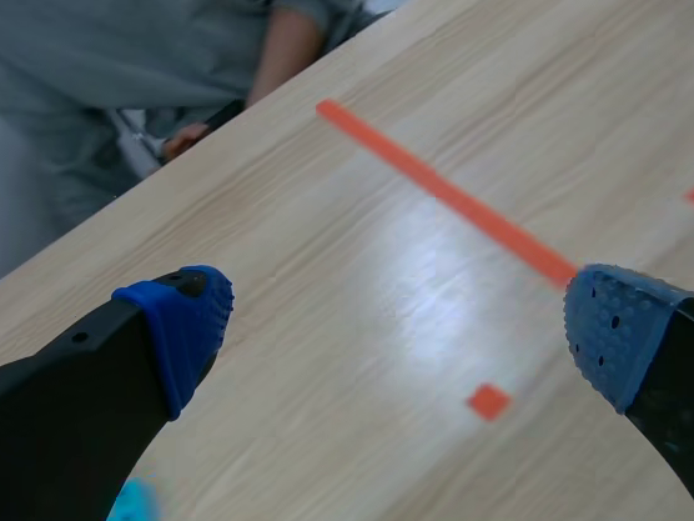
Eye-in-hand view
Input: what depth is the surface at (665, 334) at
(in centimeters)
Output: 8.3 cm.
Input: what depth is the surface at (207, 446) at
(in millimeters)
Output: 336 mm.
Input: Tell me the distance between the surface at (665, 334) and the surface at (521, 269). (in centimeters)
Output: 27.8 cm.
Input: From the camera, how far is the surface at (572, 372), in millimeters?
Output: 302 mm.
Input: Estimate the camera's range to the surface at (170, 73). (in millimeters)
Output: 691 mm.
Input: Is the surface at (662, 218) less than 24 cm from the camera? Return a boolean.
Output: False
